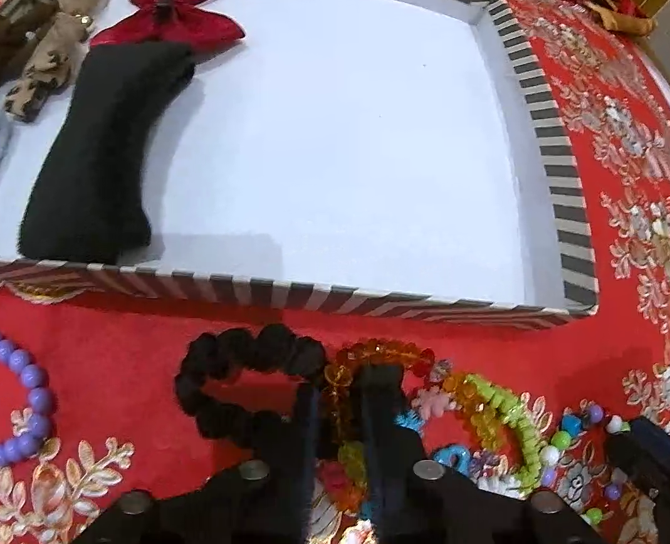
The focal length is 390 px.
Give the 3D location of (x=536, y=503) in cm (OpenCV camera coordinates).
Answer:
(4.1, 4.6, 6.0)

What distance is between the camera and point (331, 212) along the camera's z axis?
155mm

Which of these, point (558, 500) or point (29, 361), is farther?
point (29, 361)

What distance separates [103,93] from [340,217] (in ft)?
0.363

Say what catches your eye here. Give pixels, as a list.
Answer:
- amber bead bracelet (341,390)

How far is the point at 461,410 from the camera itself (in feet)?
0.455

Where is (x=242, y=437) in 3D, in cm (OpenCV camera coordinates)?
(-3.1, 5.4, 11.7)

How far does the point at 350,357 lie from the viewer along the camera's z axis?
12.8 cm

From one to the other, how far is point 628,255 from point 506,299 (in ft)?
0.391

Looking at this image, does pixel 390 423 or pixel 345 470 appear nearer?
pixel 390 423

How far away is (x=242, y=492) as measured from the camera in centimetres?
6.7

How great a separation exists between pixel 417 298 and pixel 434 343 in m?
0.046

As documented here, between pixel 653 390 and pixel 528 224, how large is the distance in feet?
0.442

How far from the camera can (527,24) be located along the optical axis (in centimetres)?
26.6

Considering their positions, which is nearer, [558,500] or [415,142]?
[558,500]

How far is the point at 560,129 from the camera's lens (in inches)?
6.11

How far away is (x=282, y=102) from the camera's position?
17.0 cm

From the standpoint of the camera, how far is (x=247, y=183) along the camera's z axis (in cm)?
15.2
